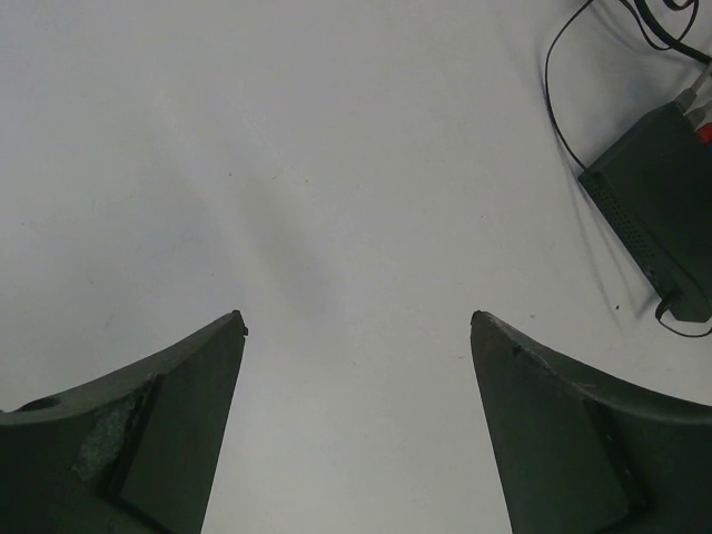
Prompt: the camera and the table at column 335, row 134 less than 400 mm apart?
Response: Yes.

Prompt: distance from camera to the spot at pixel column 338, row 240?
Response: ~308 mm.

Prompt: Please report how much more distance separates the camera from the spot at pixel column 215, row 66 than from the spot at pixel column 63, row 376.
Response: ~41 mm.

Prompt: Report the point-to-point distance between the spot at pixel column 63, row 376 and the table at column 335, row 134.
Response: ~232 mm.

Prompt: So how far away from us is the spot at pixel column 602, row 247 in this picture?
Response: ~370 mm.

